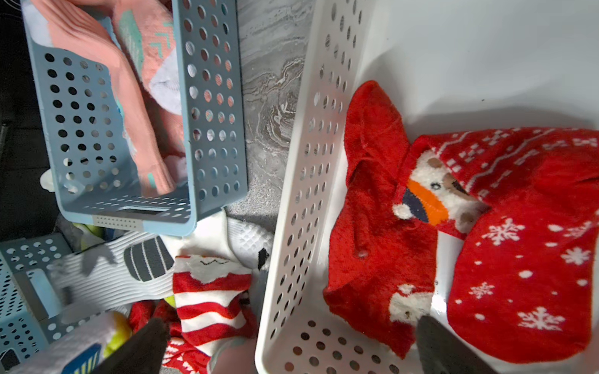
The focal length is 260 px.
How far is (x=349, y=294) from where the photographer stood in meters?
0.23

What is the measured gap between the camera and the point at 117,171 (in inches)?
12.92

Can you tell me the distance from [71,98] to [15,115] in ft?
0.21

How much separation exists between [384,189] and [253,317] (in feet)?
0.60

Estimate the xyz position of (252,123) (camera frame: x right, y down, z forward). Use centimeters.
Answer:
(-4.8, -6.0, 25.8)

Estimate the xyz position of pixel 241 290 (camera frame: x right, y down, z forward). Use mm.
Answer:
(-58, 96, 253)

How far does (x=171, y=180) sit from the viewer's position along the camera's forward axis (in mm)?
241

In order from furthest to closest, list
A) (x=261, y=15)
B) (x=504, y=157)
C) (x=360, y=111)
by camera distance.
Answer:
(x=261, y=15)
(x=360, y=111)
(x=504, y=157)

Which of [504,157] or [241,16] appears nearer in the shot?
[504,157]

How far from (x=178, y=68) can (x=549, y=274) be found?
284 mm

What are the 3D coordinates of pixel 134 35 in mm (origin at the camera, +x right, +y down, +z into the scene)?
(-134, -114, 204)

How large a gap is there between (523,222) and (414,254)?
0.224 feet

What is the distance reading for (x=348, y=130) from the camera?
202mm

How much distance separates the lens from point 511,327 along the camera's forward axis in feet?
0.60

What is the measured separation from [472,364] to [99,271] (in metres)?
0.40

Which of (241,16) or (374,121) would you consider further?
(241,16)

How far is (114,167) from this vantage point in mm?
326

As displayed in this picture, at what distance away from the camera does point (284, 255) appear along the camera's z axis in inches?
6.92

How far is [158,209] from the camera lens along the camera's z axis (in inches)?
10.16

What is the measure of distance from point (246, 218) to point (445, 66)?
8.62 inches

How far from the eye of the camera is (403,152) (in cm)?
18.6

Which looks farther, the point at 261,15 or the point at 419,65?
the point at 261,15

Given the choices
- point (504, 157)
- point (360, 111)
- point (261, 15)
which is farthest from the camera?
point (261, 15)
